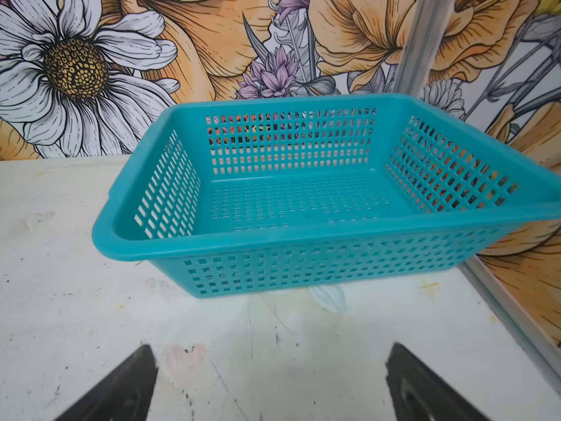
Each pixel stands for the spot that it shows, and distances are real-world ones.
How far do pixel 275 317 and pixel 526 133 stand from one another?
331mm

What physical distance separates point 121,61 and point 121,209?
1.164ft

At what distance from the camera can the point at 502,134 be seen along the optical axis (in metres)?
0.30

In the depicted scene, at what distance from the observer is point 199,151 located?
343mm

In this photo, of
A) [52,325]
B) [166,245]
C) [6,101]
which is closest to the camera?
[166,245]

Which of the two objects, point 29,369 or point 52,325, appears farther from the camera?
point 52,325

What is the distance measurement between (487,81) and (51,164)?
690 millimetres

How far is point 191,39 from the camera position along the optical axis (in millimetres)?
384

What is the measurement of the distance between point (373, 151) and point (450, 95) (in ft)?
0.43

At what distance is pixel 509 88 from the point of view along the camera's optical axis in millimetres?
295

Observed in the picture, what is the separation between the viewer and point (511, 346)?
0.20 meters

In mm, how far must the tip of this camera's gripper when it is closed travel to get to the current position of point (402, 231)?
110

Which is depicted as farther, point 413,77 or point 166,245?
point 413,77

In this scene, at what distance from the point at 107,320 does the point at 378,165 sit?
0.40 m

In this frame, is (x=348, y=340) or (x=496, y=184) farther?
(x=496, y=184)

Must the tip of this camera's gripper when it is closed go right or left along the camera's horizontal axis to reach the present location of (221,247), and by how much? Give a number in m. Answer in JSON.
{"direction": "left", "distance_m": 0.030}

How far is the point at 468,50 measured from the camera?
1.131ft

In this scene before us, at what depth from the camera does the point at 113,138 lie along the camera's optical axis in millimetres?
457

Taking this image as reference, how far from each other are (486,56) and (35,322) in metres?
0.57

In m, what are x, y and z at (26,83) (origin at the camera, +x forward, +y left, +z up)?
(0.388, 0.428, 0.199)

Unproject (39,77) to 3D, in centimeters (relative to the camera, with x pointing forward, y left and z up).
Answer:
(38.5, 40.2, 20.7)

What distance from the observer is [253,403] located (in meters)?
0.17

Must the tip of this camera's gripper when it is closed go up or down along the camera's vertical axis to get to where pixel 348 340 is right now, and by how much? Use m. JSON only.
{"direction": "down", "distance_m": 0.050}

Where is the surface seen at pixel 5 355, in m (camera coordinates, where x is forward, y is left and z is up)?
(0.182, 0.233, -0.114)

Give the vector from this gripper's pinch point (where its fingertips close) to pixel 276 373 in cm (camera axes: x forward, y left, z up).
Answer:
(8.9, -0.1, -6.6)

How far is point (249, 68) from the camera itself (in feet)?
1.37

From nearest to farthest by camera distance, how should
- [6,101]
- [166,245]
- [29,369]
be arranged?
[166,245] < [29,369] < [6,101]
